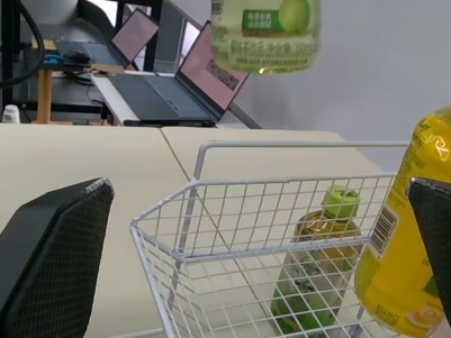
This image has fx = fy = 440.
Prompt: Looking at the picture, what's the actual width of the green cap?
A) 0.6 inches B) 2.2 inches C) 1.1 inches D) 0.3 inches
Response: C

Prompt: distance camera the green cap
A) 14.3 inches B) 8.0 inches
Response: A

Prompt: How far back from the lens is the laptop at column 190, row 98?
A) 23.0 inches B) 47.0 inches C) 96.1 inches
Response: B

